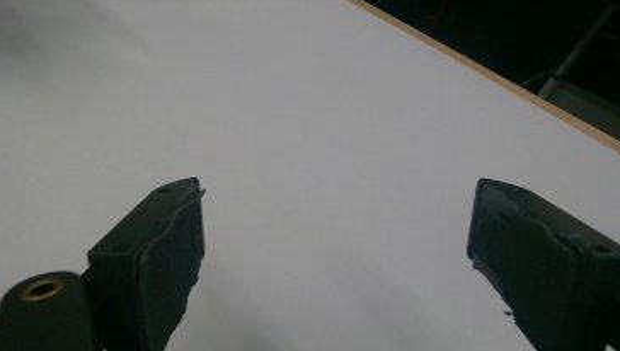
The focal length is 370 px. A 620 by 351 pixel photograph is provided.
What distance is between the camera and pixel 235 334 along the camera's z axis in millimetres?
135

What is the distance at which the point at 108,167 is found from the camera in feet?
0.580

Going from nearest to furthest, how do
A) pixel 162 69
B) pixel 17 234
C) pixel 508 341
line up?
pixel 17 234 → pixel 508 341 → pixel 162 69

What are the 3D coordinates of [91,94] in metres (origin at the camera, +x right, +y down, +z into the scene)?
(-0.128, -0.047, 0.213)

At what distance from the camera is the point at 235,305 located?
14.3cm

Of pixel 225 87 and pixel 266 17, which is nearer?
pixel 225 87

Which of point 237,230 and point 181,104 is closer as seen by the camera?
point 237,230

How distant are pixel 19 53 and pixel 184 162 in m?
0.139

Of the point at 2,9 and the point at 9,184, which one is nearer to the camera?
the point at 9,184

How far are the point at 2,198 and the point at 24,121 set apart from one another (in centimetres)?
5.4

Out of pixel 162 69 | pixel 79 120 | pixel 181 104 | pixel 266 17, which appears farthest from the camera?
pixel 266 17

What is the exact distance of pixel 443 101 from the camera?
0.334 m

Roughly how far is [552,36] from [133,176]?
1.745 m

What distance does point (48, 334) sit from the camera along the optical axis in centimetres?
5.0

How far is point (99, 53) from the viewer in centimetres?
24.7

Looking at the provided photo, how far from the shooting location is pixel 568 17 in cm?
141.0

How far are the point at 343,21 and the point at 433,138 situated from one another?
21.9 cm

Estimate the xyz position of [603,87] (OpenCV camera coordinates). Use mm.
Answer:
(1090, -326, 1381)

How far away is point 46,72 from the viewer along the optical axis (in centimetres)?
21.9

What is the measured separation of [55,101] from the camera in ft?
0.662

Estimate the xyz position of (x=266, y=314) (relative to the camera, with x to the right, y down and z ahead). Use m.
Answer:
(-0.017, 0.054, 0.144)

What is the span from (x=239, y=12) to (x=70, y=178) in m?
0.257

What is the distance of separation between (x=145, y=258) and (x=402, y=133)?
23.6 cm
